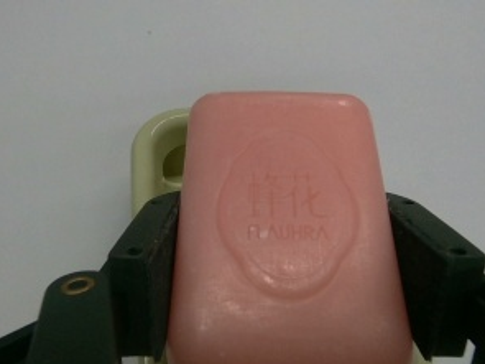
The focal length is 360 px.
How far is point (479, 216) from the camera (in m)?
0.163
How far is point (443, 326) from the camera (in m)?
0.068
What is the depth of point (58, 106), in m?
0.181
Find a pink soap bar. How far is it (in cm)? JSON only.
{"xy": [290, 315], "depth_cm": 6.6}
